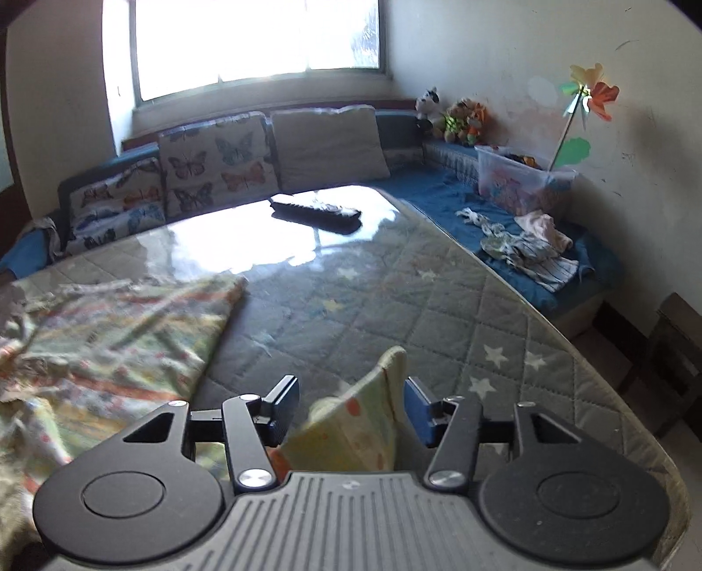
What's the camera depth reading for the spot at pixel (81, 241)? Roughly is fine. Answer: ~47 inches
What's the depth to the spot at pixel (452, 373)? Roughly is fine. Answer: ~10 inches
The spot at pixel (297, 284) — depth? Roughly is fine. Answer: ~14 inches
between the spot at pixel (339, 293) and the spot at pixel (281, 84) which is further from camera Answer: the spot at pixel (281, 84)
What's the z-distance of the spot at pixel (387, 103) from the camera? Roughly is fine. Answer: ~81 inches
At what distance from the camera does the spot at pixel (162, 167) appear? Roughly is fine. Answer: ~56 inches
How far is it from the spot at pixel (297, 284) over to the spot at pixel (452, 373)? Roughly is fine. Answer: ~7 inches
